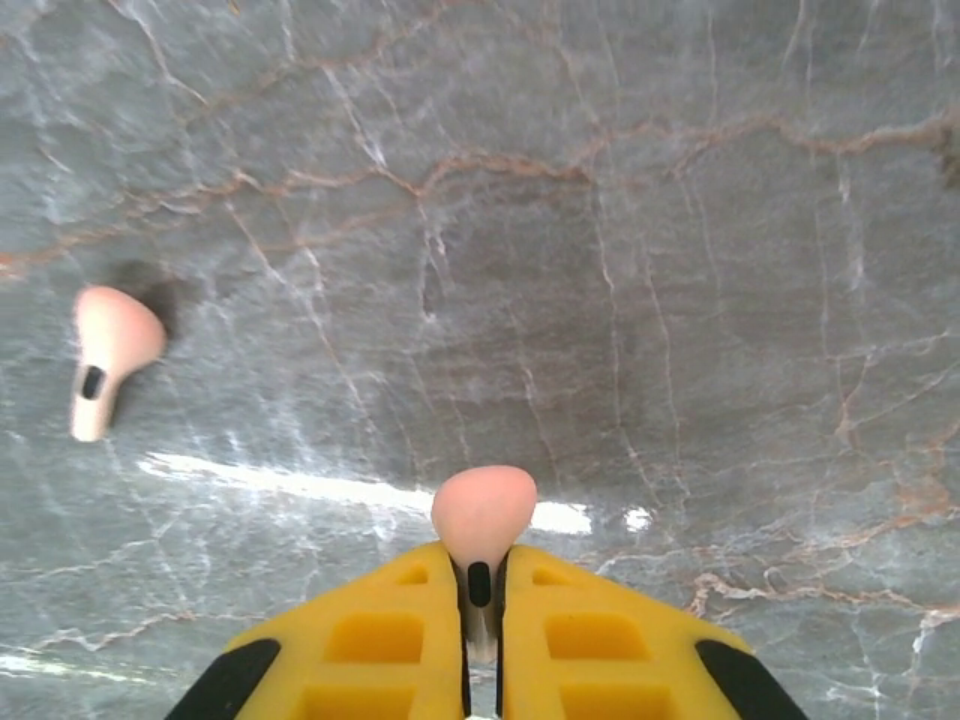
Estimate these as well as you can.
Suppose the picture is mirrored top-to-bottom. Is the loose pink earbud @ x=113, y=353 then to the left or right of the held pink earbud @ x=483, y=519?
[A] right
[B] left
B
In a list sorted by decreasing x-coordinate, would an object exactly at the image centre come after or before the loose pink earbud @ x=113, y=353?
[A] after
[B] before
B
